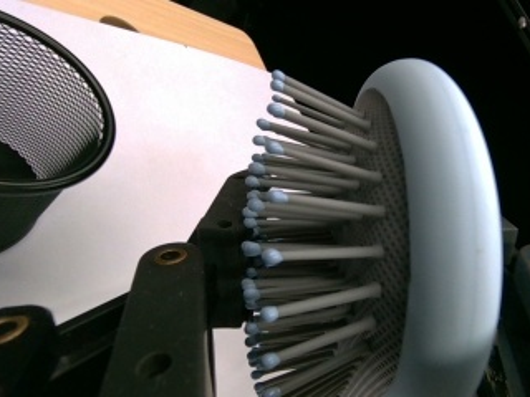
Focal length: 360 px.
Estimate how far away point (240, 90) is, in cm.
46.3
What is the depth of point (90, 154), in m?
0.17
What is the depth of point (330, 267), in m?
0.09
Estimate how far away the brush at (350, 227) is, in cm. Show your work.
Real span ≈ 5.3 cm
Edge pixels: (247, 227), (501, 227)
Span in pixels = 501 − 247 = 254 px
Distance from the camera = focal length × real span / span in pixels = 360 × 5.3 / 254 = 7.5 cm
